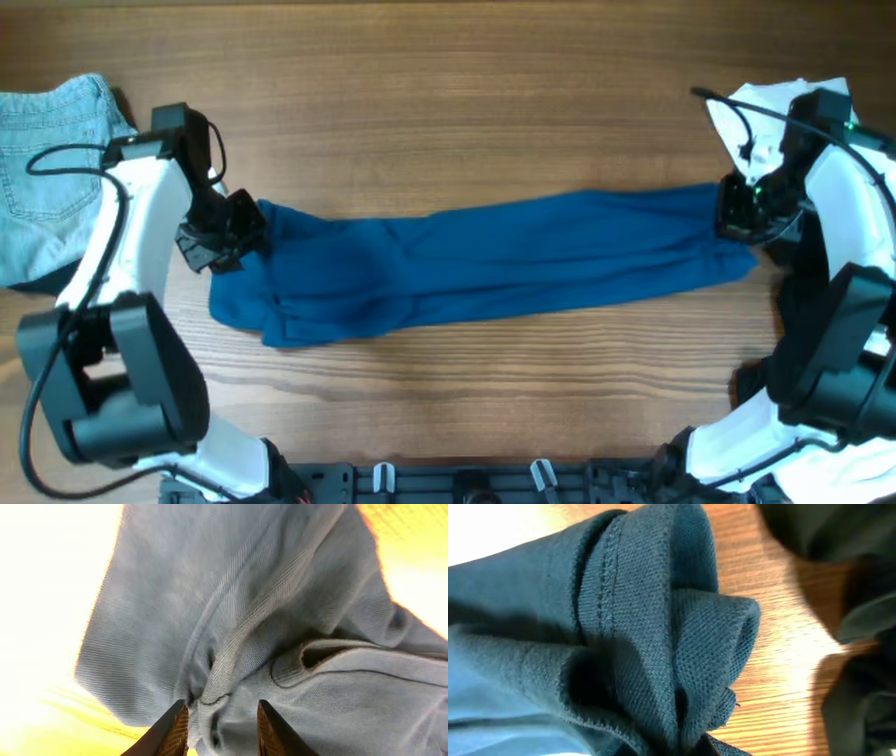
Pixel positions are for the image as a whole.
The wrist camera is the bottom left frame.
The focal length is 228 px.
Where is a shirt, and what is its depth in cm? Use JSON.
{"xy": [231, 643], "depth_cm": 15.5}
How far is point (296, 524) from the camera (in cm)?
12.7
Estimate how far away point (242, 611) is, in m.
0.15
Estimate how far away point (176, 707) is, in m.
0.08
